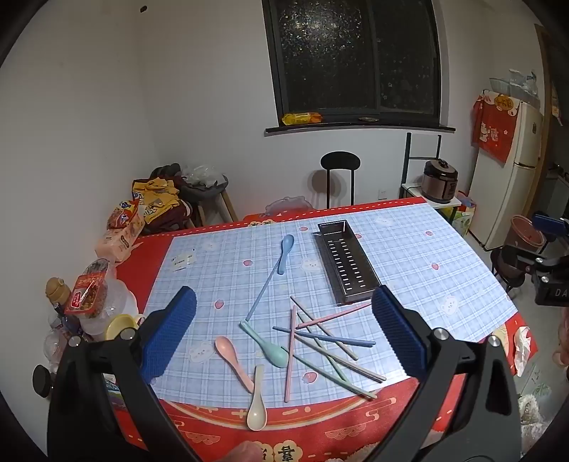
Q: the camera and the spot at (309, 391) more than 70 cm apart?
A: No.
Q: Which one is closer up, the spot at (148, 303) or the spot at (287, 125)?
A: The spot at (148, 303).
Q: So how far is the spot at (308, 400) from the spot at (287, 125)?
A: ~137.6 cm.
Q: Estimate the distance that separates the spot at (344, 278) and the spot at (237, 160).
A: ~111.6 cm.
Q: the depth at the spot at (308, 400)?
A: ~31.6 cm.
